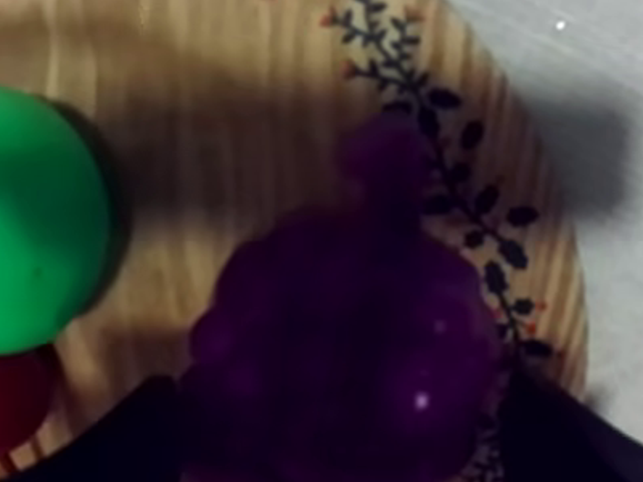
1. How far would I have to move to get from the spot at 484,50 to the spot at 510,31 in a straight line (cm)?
It comes to 1.6 centimetres.
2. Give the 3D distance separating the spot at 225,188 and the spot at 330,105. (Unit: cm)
3.7 centimetres or so.
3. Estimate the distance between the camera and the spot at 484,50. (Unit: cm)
The depth is 14.7 centimetres.
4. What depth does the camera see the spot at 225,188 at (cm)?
Its depth is about 16.9 centimetres.
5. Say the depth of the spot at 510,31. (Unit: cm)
That's 15.6 centimetres.
